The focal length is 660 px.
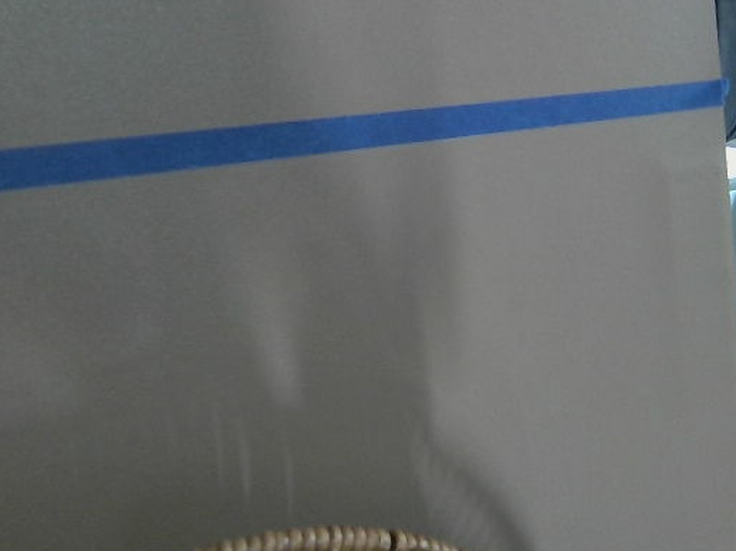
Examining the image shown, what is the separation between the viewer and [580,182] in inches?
9.14

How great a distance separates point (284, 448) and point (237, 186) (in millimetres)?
79

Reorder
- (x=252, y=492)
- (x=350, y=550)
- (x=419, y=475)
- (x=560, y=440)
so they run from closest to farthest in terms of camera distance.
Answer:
(x=350, y=550) → (x=252, y=492) → (x=419, y=475) → (x=560, y=440)

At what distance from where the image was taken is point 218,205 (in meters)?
0.186

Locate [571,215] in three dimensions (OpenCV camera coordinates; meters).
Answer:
(0.072, -0.021, 0.231)

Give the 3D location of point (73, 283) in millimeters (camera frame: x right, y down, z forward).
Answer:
(-78, 2, 174)

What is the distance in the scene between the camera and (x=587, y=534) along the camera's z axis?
9.54 inches

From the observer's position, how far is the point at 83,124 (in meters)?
0.172

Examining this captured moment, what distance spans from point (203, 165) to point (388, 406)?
93 mm

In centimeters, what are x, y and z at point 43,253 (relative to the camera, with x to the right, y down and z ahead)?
(-8.4, -0.6, 17.1)

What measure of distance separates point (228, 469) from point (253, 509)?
15mm

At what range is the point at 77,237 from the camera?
0.173 m

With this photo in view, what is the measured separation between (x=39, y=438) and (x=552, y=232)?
6.72 inches

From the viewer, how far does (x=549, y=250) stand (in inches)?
9.00

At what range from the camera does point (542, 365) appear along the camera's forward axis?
0.231 meters

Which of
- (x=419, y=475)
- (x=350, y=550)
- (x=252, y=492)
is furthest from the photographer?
(x=419, y=475)

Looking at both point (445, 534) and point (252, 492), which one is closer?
point (252, 492)

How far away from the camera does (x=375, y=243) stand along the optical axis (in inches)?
8.05

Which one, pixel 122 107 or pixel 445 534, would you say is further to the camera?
pixel 445 534

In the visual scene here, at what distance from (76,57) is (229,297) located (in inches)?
2.95

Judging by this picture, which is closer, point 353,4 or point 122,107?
point 122,107

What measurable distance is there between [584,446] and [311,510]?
10.4 cm

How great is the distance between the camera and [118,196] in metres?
0.177
